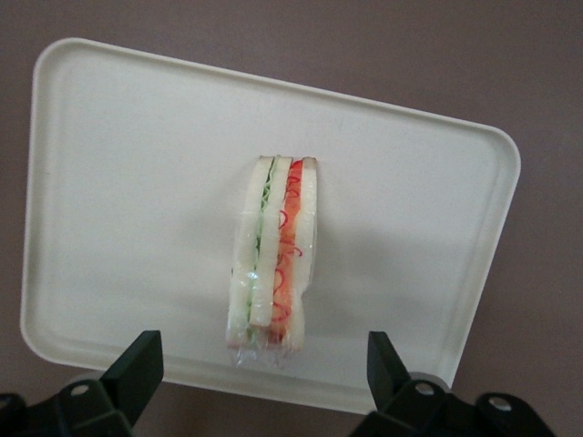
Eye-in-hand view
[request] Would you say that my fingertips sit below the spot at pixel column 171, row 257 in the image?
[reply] Yes.
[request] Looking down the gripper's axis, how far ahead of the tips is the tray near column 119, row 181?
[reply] Approximately 13.3 cm.
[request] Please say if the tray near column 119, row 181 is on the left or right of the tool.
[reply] Pretty sure it's left.
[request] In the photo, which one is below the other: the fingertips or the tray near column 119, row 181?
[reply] In the photo, the fingertips are below the tray near column 119, row 181.
